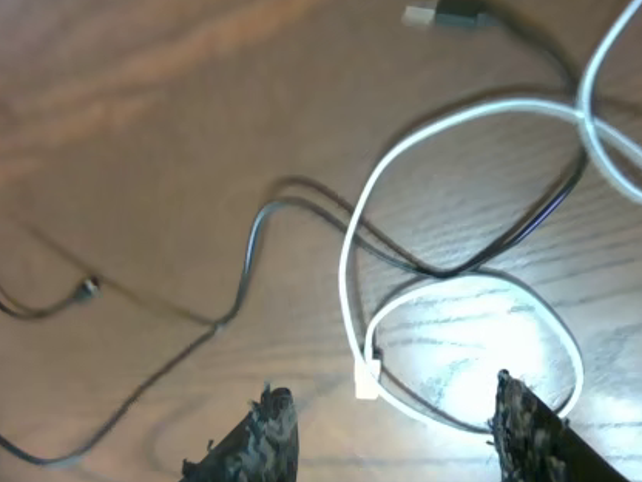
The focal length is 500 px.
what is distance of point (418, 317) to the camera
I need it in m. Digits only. 0.257
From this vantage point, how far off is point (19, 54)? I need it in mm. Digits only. 307
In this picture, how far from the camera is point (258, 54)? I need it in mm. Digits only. 245
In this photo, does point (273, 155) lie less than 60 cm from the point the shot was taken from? Yes.
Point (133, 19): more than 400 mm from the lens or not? No.
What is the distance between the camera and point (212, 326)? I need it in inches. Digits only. 12.6
